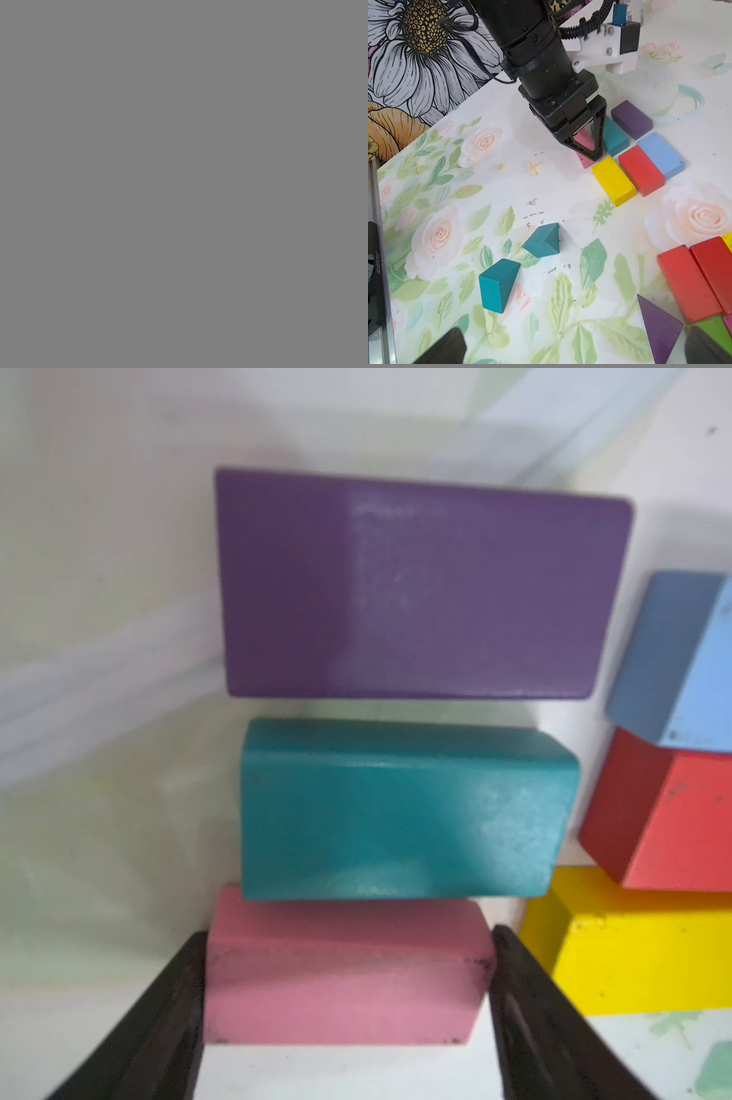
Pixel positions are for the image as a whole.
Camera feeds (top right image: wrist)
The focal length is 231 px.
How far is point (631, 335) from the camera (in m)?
0.215
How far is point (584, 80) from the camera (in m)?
0.240
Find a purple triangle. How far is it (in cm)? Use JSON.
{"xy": [661, 329], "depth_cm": 18.6}
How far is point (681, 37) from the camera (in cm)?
39.0
